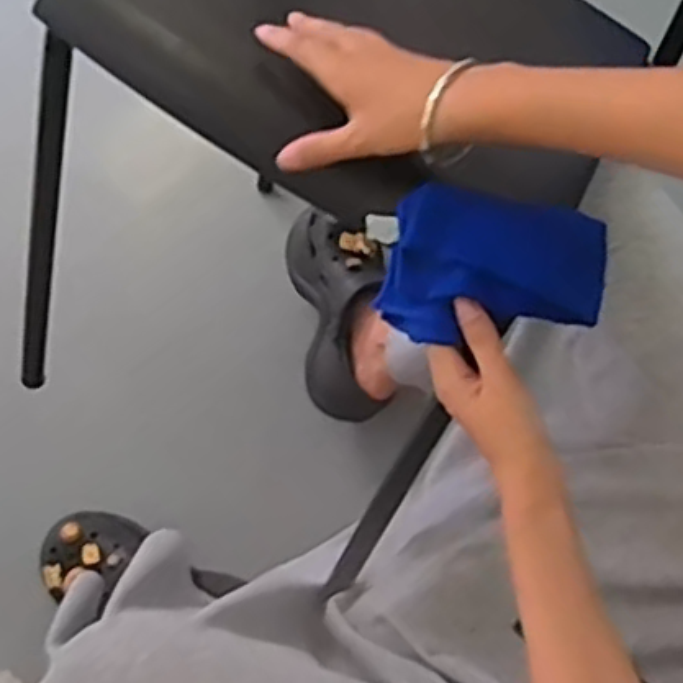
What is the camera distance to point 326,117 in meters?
0.61

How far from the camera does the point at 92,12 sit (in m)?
0.64

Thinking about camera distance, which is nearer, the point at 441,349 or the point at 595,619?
the point at 595,619

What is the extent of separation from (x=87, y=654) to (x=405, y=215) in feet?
1.10

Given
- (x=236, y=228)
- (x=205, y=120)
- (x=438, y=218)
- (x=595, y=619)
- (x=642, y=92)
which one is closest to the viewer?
(x=642, y=92)

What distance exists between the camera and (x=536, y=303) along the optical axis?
1.800ft

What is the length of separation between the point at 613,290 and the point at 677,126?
0.26 meters

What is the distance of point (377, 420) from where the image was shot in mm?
1178

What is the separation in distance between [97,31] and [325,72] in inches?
7.19

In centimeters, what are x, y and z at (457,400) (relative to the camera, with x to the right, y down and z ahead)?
(7.0, 3.5, 55.7)

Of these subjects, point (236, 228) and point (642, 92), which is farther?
point (236, 228)

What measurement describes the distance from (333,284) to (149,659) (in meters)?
0.59

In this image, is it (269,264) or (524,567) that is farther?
(269,264)

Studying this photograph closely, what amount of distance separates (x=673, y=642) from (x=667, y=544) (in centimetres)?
6.6

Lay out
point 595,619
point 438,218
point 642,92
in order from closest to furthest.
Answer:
point 642,92, point 595,619, point 438,218

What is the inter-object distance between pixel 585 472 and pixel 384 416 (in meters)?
0.53

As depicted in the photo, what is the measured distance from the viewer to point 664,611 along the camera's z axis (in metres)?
0.61

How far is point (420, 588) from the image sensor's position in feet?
2.19

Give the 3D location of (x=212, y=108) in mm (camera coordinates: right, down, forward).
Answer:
(-87, -157, 620)

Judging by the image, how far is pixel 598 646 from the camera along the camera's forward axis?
0.48 meters

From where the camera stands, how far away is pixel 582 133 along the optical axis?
0.46m

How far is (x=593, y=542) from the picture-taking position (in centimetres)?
64.1

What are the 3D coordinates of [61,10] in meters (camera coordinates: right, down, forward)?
(-0.193, -0.229, 0.637)
